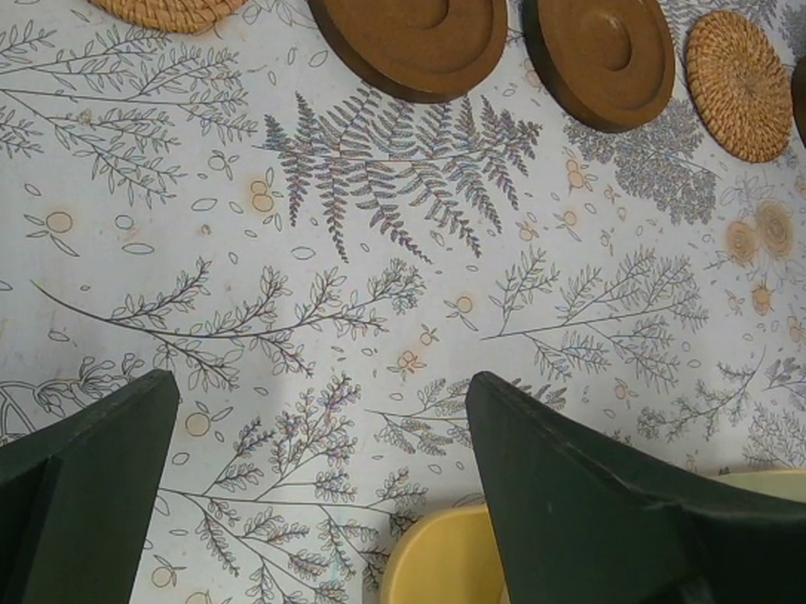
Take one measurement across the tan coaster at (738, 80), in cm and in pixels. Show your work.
Real size ~ 10.6 cm
Opposite edges: (707, 14), (772, 157)
Size in pixels = sqrt((772 - 707)**2 + (157 - 14)**2) = 157 px
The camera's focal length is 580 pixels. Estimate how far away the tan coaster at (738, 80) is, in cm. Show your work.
Depth = focal length * real size / size in pixels = 580 * 10.6 / 157 = 39.2 cm
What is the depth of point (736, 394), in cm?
34.5
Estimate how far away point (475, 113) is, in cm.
29.4
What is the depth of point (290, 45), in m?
0.256
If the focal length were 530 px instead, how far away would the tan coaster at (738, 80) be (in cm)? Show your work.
Depth = focal length * real size / size in pixels = 530 * 10.6 / 157 = 35.8 cm
